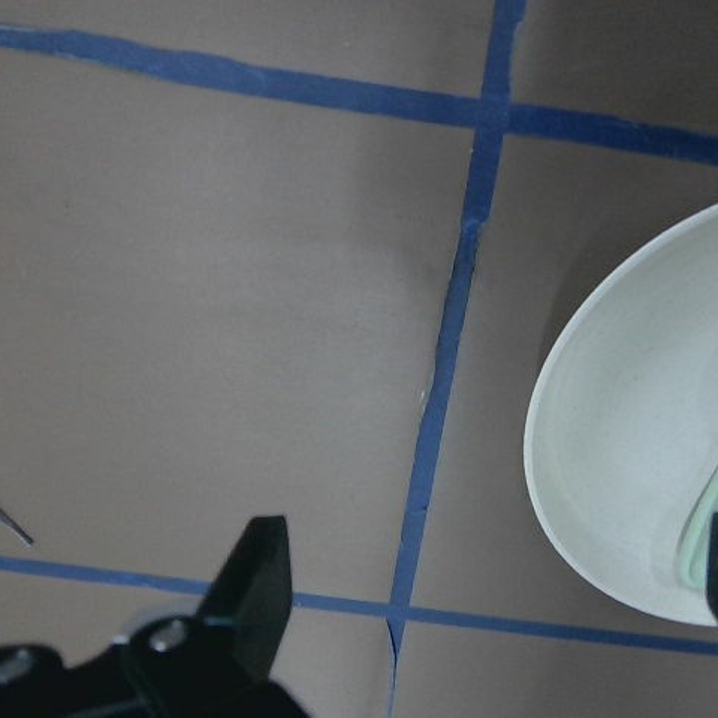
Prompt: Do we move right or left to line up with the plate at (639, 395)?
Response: Right, as far as I can tell.

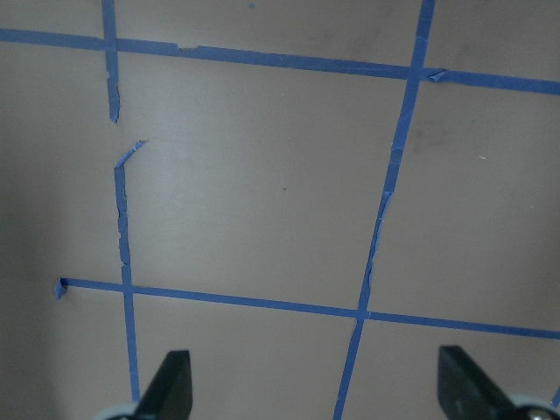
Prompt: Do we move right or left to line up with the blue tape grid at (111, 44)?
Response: Left, as far as I can tell.

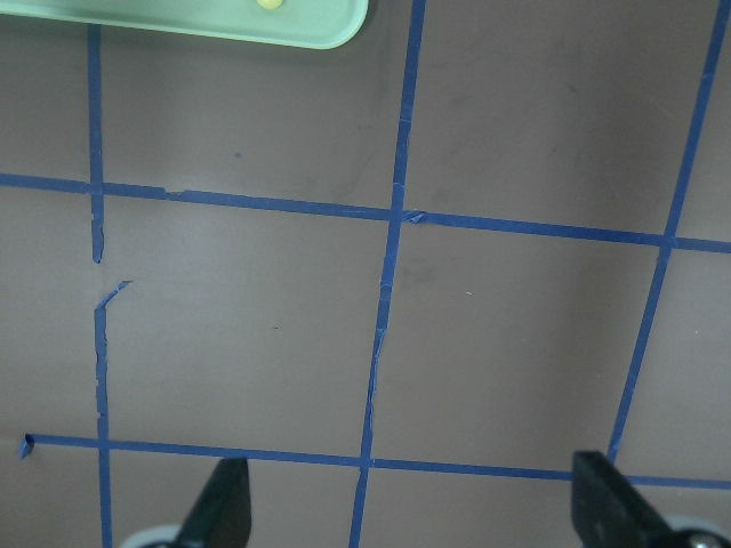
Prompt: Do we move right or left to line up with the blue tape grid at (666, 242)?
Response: Right, as far as I can tell.

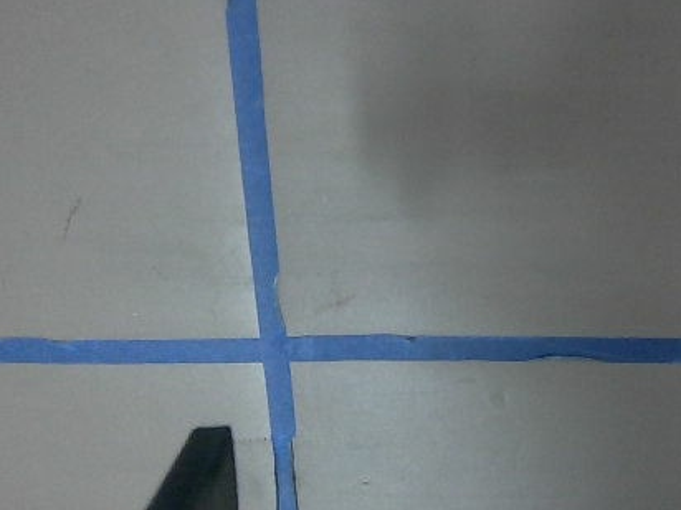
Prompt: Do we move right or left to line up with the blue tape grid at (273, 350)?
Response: Left, as far as I can tell.

